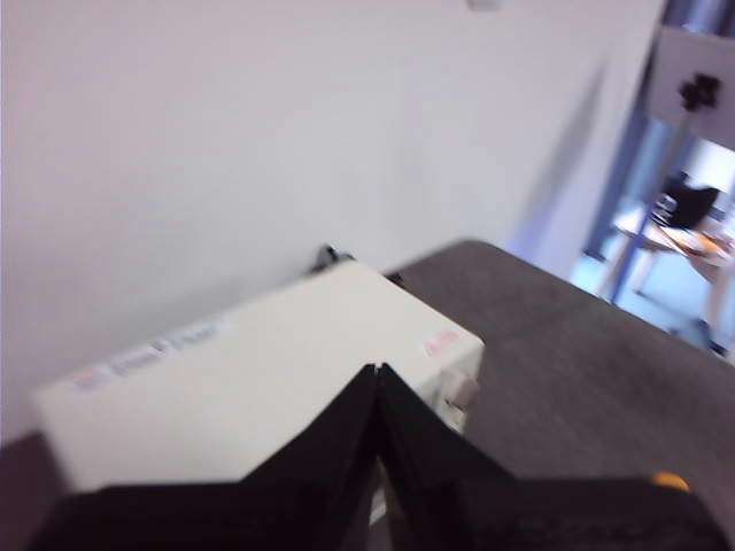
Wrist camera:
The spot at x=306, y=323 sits 0.55 m from the camera.
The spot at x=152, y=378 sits 0.47 m from the camera.
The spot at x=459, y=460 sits 0.08 m from the camera.
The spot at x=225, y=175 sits 0.67 m from the camera.
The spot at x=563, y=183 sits 1.40 m from the camera.
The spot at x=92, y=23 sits 0.50 m from the camera.
